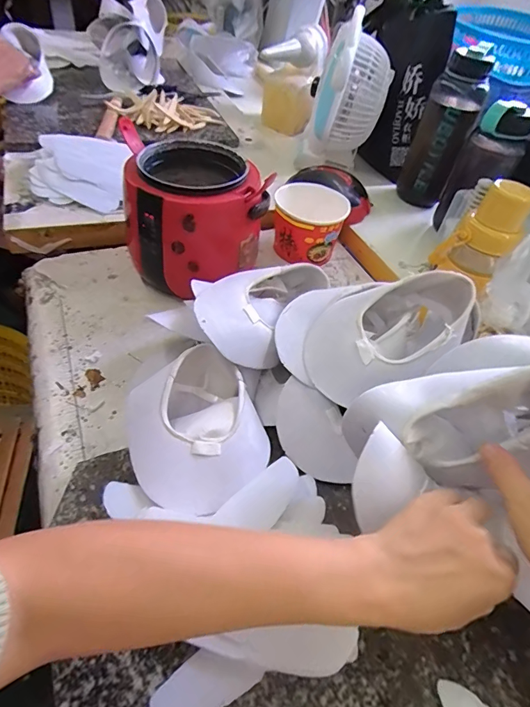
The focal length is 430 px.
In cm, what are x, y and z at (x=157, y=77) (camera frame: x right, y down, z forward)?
(-28.2, -72.3, 111.7)

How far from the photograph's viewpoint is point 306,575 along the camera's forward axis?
0.24 metres

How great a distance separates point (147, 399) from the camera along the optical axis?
16.34 inches

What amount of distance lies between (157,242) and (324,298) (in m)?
0.23

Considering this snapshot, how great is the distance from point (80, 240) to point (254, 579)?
0.60 meters

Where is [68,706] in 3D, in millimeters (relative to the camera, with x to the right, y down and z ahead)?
(-134, 240, 291)

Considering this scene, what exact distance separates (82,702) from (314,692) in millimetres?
162

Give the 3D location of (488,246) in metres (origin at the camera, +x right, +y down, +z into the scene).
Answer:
(0.295, -0.141, 0.563)

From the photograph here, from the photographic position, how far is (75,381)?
1.623ft

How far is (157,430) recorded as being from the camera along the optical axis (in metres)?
0.40

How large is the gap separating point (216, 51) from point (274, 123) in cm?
47.8

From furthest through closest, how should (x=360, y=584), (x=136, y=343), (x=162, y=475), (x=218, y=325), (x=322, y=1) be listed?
(x=322, y=1), (x=136, y=343), (x=218, y=325), (x=162, y=475), (x=360, y=584)

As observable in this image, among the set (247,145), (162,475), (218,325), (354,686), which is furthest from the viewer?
(247,145)

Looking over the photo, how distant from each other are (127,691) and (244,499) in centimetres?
15.1

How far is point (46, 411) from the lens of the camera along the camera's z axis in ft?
1.52

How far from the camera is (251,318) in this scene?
1.490ft

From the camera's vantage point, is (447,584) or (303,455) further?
(303,455)

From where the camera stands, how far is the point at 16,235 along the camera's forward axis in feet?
2.09

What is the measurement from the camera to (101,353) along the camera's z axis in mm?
529

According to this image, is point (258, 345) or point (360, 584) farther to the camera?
point (258, 345)

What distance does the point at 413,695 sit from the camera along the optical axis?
31.3 cm

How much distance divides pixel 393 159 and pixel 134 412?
848 millimetres

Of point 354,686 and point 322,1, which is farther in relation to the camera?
point 322,1
